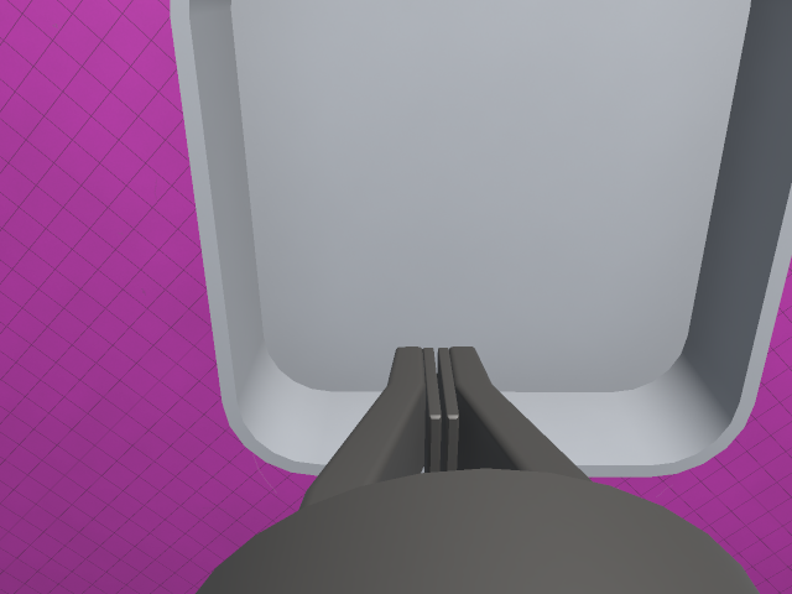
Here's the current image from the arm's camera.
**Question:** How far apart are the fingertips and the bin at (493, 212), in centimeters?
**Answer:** 15.7 cm

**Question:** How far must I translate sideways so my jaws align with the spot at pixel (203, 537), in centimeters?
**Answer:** Left: 11.6 cm

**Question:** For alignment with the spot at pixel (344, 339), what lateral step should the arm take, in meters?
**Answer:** Left: 0.032 m

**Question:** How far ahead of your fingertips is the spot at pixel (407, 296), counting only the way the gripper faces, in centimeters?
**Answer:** 15.4 cm

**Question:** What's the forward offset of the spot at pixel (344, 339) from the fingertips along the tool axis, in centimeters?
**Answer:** 15.5 cm

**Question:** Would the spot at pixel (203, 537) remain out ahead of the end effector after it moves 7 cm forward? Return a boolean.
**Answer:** True

